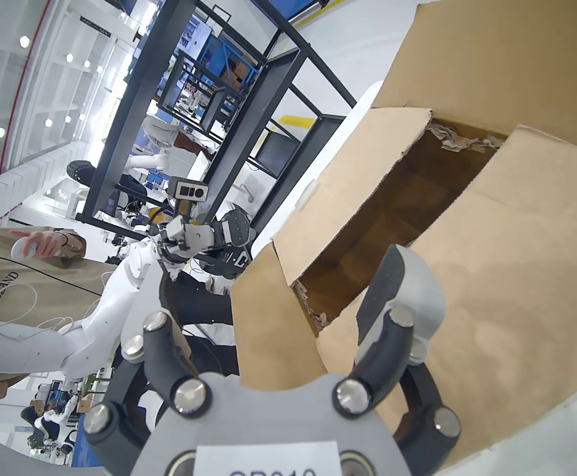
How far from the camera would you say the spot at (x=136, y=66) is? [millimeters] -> about 489 millimeters
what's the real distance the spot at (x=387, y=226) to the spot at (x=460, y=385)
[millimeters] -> about 241 millimeters
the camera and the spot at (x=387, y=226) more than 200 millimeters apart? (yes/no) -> yes
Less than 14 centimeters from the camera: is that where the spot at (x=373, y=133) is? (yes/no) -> no
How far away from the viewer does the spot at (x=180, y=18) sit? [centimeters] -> about 52.7 centimeters
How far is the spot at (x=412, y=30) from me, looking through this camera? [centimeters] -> about 22.8 centimeters
